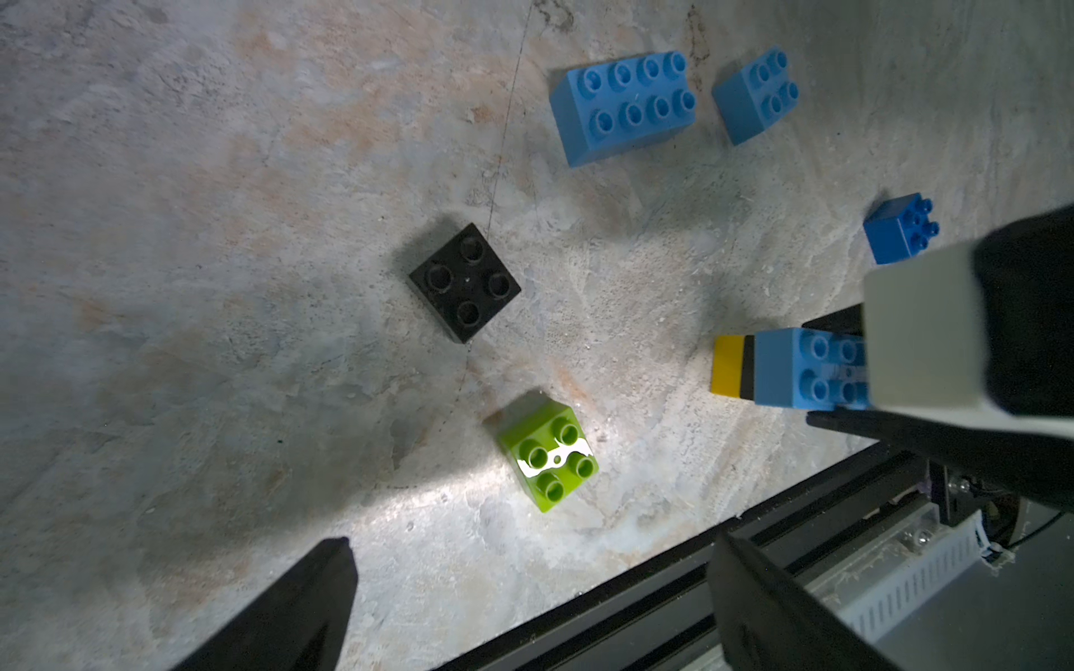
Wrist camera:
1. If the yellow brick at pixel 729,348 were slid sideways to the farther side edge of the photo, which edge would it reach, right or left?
Left.
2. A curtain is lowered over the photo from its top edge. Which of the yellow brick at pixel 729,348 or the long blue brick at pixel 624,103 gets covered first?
The long blue brick.
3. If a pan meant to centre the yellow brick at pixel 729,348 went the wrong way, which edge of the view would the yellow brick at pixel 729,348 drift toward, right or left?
Right.
